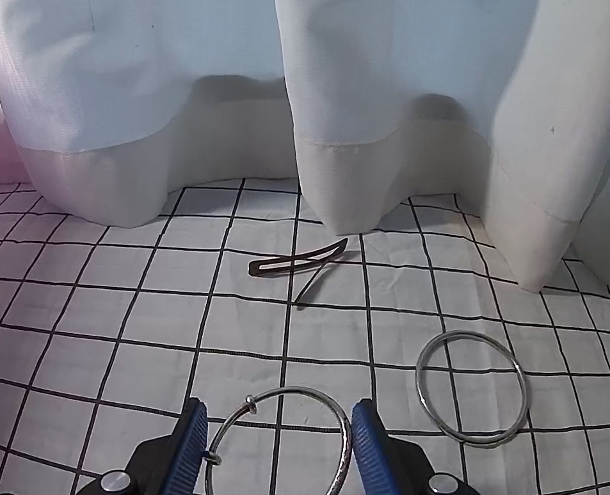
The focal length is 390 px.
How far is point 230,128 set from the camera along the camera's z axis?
1.010ft

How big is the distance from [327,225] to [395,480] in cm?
21.9

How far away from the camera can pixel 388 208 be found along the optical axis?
305 millimetres

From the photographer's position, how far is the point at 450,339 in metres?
0.223

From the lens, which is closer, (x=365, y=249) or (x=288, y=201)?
(x=365, y=249)

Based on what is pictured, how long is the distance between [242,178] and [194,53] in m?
0.116

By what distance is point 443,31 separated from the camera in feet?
0.833

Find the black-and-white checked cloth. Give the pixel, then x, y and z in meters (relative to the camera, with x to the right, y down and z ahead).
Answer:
(88,330), at (-0.128, 0.046, 0.204)

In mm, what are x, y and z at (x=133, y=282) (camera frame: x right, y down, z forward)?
(-109, 20, 234)

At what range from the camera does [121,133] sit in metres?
0.236

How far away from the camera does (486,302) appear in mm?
247

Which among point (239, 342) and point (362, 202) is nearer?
point (239, 342)

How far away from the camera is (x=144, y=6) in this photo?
0.673 ft

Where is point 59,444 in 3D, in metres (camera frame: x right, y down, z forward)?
(-0.123, 0.095, 0.150)

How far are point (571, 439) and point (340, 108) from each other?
0.244 meters

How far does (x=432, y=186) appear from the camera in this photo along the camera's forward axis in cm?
33.7

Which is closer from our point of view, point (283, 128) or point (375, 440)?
point (375, 440)

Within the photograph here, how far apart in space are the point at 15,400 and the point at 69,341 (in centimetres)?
5.0

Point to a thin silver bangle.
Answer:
[342, 460]
